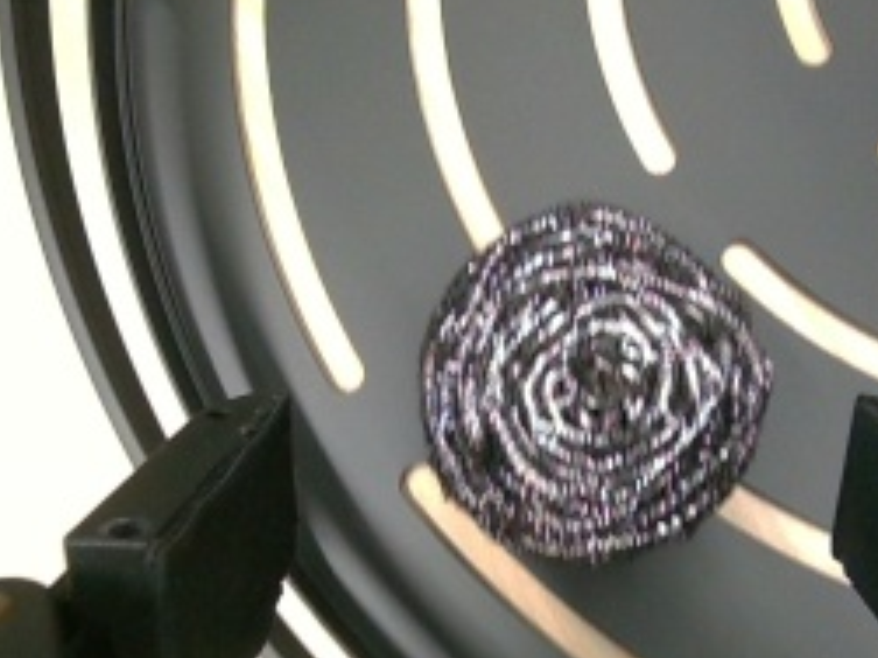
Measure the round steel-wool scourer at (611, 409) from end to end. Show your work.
True size ≈ 5.6 cm
Edges: (461, 269), (715, 505)
Size in the image = √((715 − 461)² + (505 − 269)²) = 347 px
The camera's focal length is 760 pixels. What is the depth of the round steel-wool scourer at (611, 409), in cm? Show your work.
Depth = focal length × true size / size in the image = 760 × 5.6 / 347 = 12.3 cm
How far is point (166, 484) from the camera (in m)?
0.074
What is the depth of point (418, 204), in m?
0.165
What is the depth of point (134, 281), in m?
0.161
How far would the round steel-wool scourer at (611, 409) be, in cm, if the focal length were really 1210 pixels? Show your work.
Depth = focal length × true size / size in the image = 1210 × 5.6 / 347 = 19.5 cm
